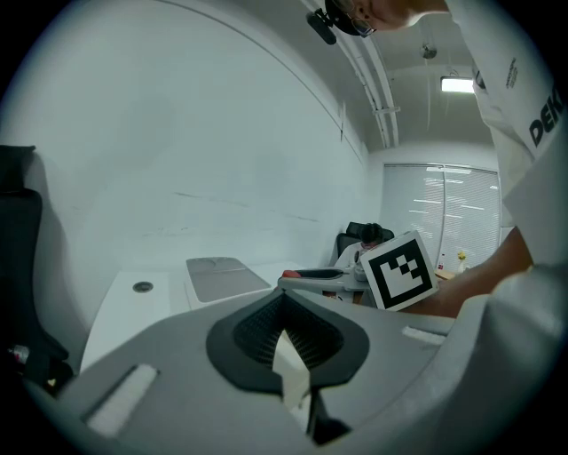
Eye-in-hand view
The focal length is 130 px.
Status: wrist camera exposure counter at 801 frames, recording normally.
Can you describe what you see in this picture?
A fisheye view over a grey gripper shows a white-walled room with a white table, a person in a white shirt leaning in on the right, a black-and-white square marker, and another person seated in the background near window blinds.
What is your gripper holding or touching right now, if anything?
There's a pale, thin strip at the gripper's dark centre, but I can't tell whether it's a held object or part of the gripper.
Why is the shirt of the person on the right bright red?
It isn't red; the shirt is white.
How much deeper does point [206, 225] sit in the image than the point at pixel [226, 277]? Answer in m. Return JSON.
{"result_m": 0.165}
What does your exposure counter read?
801 frames
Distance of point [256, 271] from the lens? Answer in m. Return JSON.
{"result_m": 0.648}
